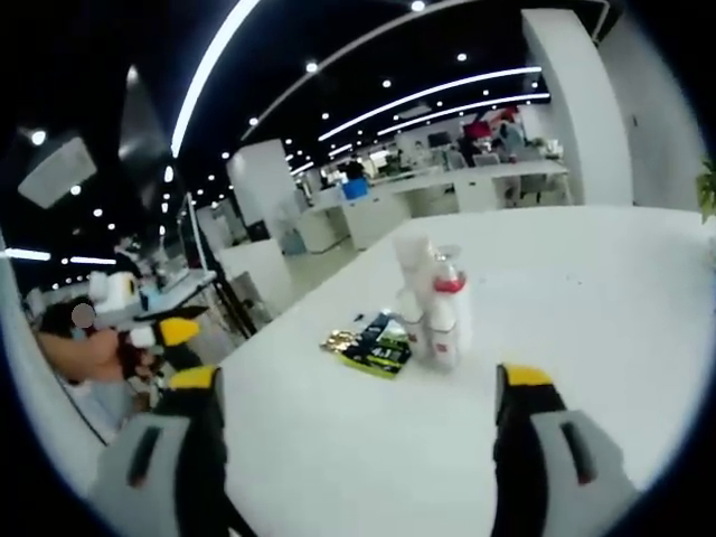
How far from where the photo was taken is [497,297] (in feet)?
1.293

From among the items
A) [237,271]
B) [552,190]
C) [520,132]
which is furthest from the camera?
[520,132]

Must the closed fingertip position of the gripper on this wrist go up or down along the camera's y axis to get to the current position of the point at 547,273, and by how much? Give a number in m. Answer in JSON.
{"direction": "up", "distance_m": 0.039}

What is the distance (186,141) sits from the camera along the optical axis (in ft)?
8.603

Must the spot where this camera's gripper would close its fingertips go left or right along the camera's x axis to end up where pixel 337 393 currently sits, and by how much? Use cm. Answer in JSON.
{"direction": "left", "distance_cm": 4.6}

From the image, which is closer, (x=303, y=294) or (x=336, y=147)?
(x=303, y=294)

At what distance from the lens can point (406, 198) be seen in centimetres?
290.5

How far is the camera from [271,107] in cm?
285.8

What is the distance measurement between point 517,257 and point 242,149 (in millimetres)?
4784

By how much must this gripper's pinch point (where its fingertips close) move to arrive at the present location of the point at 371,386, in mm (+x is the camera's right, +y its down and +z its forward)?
(7, 124, 188)

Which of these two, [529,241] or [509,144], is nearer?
[529,241]

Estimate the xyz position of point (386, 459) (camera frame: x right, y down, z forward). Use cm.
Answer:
(3.0, 22.1, 19.8)

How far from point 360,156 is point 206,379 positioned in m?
5.941

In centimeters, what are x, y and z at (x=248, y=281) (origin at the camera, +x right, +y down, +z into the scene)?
(-96.5, 13.6, 187.8)

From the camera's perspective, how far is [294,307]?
2.136 ft

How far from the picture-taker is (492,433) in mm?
178

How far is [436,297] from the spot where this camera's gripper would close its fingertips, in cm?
17.2

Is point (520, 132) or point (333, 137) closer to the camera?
point (520, 132)

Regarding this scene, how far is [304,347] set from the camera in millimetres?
457

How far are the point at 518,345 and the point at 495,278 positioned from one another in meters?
0.207

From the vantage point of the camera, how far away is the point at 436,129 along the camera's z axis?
477.5 centimetres

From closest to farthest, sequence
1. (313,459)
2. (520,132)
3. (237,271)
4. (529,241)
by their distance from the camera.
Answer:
(313,459)
(529,241)
(237,271)
(520,132)

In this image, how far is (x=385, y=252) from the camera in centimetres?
82.4

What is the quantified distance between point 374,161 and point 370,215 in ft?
9.801

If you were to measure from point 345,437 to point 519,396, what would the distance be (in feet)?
0.853

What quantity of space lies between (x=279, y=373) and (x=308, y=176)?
17.201 ft

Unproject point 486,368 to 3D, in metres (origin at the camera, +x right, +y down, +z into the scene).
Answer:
(0.175, 0.142, 0.267)
